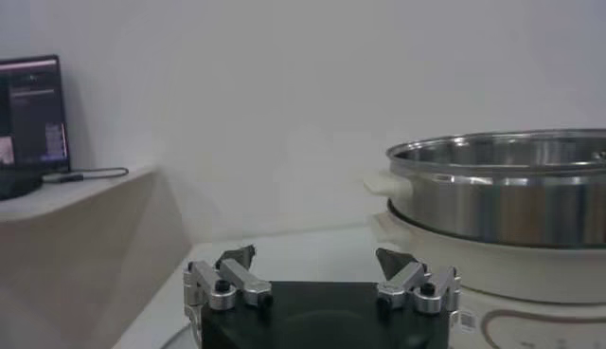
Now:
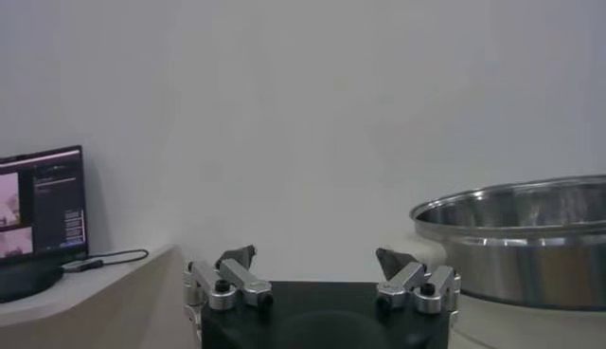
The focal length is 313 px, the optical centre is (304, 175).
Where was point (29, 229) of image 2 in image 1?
[9, 138]
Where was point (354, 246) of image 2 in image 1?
[335, 183]
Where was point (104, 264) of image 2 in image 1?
[84, 178]
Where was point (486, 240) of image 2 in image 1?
[454, 177]
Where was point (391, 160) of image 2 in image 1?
[382, 101]
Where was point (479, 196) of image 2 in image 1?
[460, 142]
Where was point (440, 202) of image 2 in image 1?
[420, 144]
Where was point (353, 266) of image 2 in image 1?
[332, 202]
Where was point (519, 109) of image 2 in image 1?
[521, 59]
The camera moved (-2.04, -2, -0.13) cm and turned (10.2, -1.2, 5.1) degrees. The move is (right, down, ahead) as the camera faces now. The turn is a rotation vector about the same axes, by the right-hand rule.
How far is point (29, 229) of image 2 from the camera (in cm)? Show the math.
Same point in image 1: (9, 138)
Lens distortion: small
Without the rotation = (9, 138) rotated by (-10.2, 1.2, -5.1) degrees = (21, 220)
Shift in y = 220 - 229 = -9 px, too small to triangulate
Depth ≈ 69.5 cm
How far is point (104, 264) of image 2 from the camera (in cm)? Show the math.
Same point in image 1: (84, 178)
Lens distortion: small
Without the rotation = (84, 178) rotated by (-10.2, 1.2, -5.1) degrees = (92, 254)
Shift in x = 92 - 104 = -12 px
Pixels from centre = 92 - 304 = -212 px
Depth = (focal length · move right - pixels from centre · move ahead) / shift = (313 · (-2.04) - (-212) · (-0.13)) / (-12) = (-638.52 - 27.56) / (-12) = -666.08 / (-12) = 55.5 cm
